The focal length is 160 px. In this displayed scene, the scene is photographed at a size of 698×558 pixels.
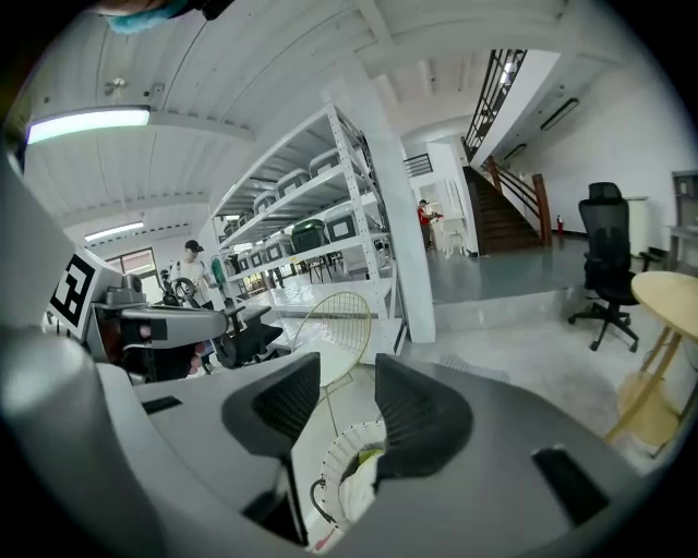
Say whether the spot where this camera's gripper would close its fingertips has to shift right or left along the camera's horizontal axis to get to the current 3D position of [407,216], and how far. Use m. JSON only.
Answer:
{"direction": "right", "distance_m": 0.448}

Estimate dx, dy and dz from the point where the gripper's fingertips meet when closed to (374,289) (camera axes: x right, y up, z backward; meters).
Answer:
(0.156, -0.031, -0.833)

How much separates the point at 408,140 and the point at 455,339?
7804 millimetres

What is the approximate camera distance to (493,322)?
1174 millimetres

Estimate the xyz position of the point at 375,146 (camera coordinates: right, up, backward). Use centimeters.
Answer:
(21.3, 102.0, -110.0)

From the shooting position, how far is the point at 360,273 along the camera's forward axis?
2.091m

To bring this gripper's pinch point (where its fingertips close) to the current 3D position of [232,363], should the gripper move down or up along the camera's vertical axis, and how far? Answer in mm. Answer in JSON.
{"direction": "down", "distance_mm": 617}

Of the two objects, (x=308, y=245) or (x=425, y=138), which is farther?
(x=425, y=138)

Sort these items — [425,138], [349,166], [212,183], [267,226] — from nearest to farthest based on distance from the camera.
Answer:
[349,166] → [267,226] → [212,183] → [425,138]

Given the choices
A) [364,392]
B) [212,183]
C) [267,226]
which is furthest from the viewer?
[212,183]

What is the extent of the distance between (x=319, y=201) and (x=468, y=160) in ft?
23.085

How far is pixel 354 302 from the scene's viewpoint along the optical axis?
1.092 meters

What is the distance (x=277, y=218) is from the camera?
1.469 metres

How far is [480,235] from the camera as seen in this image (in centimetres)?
240.0

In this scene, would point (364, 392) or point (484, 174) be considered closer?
point (364, 392)

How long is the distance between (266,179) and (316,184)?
2.850ft

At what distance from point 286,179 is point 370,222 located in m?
0.754

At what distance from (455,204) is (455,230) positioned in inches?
25.07

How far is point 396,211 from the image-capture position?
1187 millimetres

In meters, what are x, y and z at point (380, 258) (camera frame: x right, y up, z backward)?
(0.403, 0.209, -2.089)

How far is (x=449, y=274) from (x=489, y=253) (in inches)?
47.85

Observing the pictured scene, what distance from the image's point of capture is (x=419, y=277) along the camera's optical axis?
124.4cm

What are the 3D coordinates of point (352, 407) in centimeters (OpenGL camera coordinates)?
(2.6, -88.0, -91.9)

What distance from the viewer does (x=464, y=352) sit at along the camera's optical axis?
3.516ft

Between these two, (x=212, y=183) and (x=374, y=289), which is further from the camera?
(x=212, y=183)

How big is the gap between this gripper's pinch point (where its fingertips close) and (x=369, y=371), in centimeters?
133.6

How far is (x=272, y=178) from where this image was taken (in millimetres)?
1415
